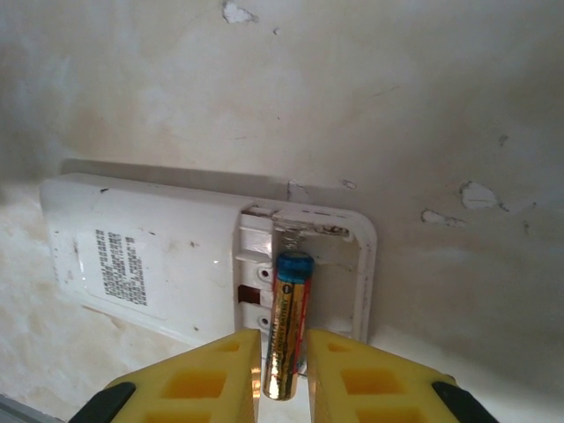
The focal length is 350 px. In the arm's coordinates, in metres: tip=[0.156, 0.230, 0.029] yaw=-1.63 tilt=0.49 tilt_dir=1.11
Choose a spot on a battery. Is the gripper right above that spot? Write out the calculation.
Battery: at (294, 264)
Where the gripper would land: (287, 342)
Error right in the image ≈ 0.000 m
Error up in the image ≈ 0.021 m
Image right, in the arm's axes = (cos(yaw), sin(yaw)) = (cos(-1.63), sin(-1.63)) = (-0.059, -0.998)
Image up, in the arm's axes = (-sin(yaw), cos(yaw)) = (0.998, -0.059)
Move = error right × image right + error up × image up = 0.000 × (-0.059, -0.998) + 0.021 × (0.998, -0.059) = (0.021, -0.001) m
New position = tip + move = (0.156, 0.230) + (0.021, -0.001) = (0.177, 0.229) m
Length of the move = √(0.021² + (-0.001)²) = 0.021 m
Lined up (within 0.02 m)? 0.021 ≥ 0.02, so no
